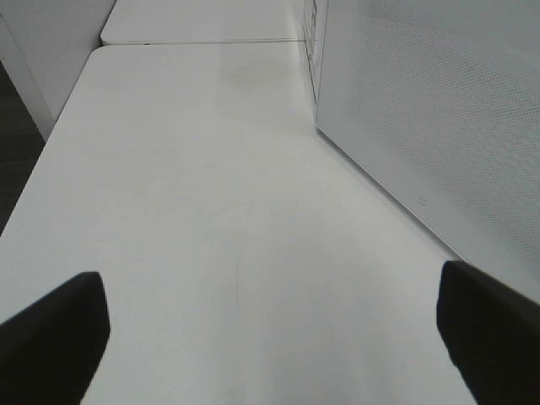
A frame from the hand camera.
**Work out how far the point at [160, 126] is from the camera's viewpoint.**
about 55.2 cm

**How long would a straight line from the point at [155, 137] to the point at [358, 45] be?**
about 27.8 cm

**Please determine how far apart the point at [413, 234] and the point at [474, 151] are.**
about 12.5 cm

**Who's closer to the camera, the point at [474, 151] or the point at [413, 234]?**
the point at [474, 151]

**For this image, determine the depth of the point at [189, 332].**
about 36.1 cm

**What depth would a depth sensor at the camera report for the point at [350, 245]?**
about 42.2 cm

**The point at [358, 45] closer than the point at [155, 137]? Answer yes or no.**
yes

